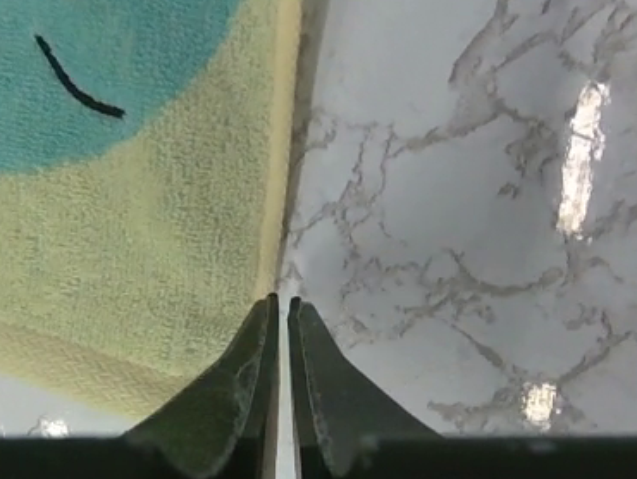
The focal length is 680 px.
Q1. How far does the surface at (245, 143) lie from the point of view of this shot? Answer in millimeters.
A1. 151 mm.

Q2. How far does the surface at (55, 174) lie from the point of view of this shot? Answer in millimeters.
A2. 163 mm.

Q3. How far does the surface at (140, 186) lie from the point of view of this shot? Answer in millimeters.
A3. 159 mm.

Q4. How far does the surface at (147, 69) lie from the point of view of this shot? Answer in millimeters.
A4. 149 mm.

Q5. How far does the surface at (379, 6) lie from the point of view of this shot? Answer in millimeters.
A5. 140 mm.

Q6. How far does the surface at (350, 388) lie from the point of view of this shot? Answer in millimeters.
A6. 96 mm.

